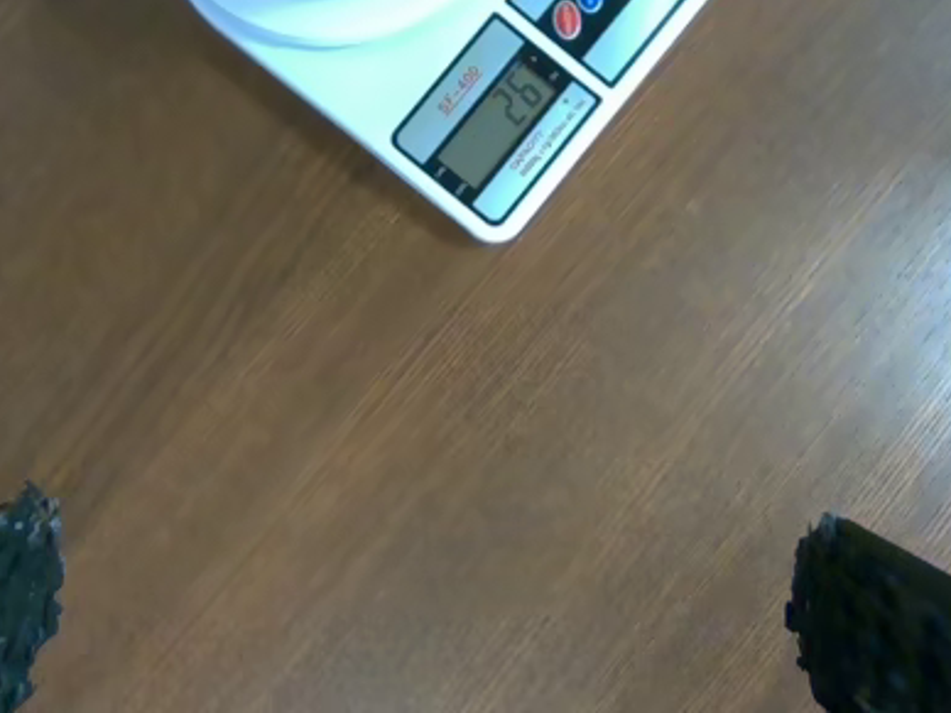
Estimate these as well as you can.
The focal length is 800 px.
[INFO] the scale at (474, 64) distance from lens: 31.7 cm
[INFO] the scale at (474, 64) left-right relation to gripper: right
